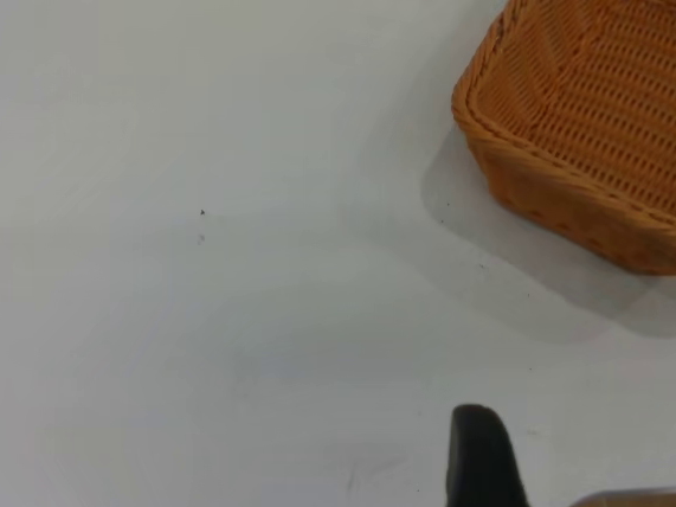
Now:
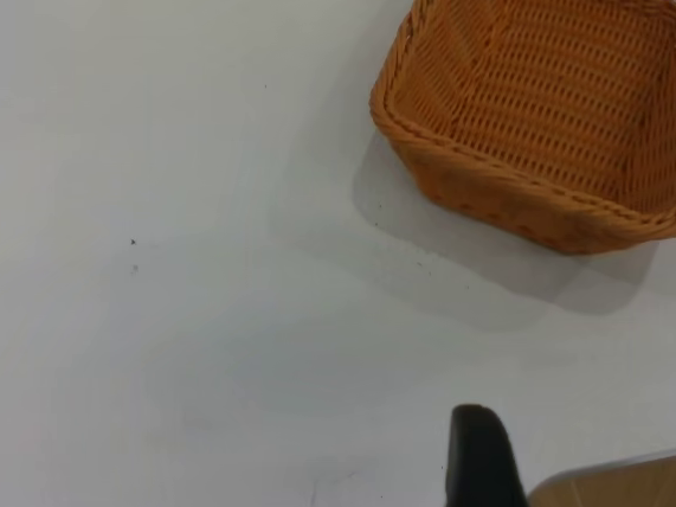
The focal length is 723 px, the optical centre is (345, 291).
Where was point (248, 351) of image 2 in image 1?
[301, 331]
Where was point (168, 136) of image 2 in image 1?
[247, 114]
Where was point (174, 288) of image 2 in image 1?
[237, 262]
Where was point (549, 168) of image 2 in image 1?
[626, 184]
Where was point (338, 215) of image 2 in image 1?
[405, 208]
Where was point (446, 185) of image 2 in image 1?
[519, 189]
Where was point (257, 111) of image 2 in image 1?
[336, 98]
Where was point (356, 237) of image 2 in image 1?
[421, 232]
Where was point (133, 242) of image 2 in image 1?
[202, 213]
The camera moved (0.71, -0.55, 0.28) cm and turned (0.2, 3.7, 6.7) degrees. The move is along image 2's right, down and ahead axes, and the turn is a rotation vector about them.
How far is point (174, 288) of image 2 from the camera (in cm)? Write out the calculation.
In image 1: (237, 262)
Lens distortion: small
With the camera's turn undone = (237, 262) rotated by (-0.2, -3.7, -6.7) degrees = (186, 280)
Disparity in x = 186 - 174 = 12 px
Pixels from centre = 186 - 345 = -159 px
Depth = (focal length · move right - pixels from centre · move ahead) / disparity = (723 · 0.71 - (-159) · 0.28) / 12 = (513.33 - (-44.52)) / 12 = 557.85 / 12 = 46.5 cm
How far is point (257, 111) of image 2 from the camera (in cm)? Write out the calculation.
In image 1: (336, 98)
Lens distortion: small
With the camera's turn undone = (336, 98) rotated by (-0.2, -3.7, -6.7) degrees = (267, 105)
Disparity in x = 267 - 257 = 10 px
Pixels from centre = 267 - 345 = -78 px
Depth = (focal length · move right - pixels from centre · move ahead) / disparity = (723 · 0.71 - (-78) · 0.28) / 10 = (513.33 - (-21.84)) / 10 = 535.17 / 10 = 53.5 cm
